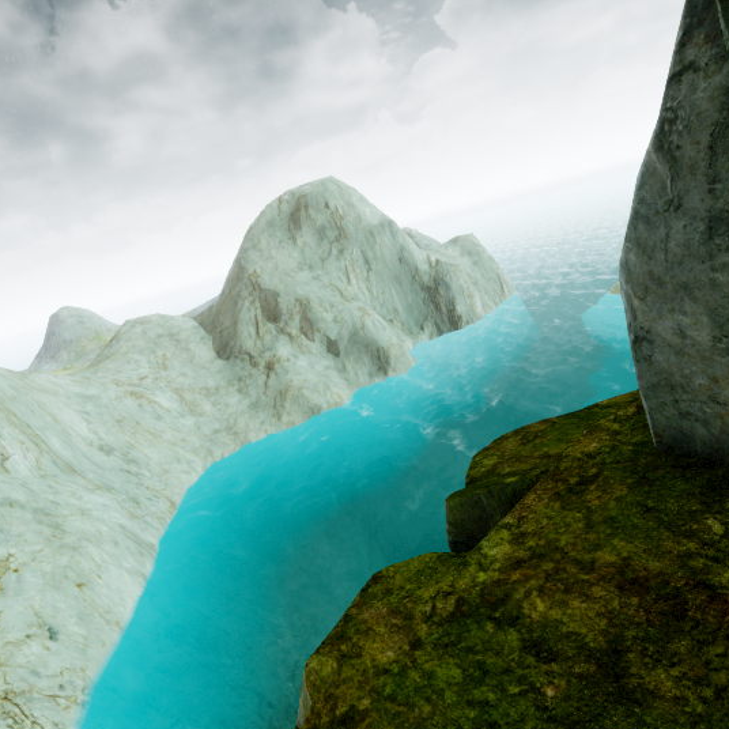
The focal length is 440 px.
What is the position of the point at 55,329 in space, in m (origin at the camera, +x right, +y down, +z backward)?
(-35.17, -3.90, -47.94)

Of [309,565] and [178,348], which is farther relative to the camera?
[178,348]

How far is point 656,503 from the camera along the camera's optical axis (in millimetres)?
3505

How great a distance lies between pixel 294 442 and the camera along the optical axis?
24.1 meters

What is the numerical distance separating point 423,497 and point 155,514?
13.8 metres

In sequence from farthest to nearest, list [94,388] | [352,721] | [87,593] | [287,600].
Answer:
[94,388] → [287,600] → [87,593] → [352,721]

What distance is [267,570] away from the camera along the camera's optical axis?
19177 mm

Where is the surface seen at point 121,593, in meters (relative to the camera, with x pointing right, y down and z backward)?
(-7.89, 7.44, -13.31)

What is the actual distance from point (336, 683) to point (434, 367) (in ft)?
99.0

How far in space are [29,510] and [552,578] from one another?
52.0 feet

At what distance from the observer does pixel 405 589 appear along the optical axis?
13.2ft

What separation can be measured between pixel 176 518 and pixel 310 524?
6838 mm

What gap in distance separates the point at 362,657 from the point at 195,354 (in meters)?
27.8

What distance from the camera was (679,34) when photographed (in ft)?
9.67

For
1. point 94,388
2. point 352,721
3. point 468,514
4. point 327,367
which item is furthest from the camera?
point 327,367

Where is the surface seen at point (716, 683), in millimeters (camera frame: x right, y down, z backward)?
(1843, 1680, -2288)

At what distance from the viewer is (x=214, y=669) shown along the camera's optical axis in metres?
13.6

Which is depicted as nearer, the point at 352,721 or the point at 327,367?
the point at 352,721

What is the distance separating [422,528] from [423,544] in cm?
80

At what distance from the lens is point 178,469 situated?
68.1 ft

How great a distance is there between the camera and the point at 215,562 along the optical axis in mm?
17865

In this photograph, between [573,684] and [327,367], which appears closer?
[573,684]

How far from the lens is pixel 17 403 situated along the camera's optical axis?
16.1 meters
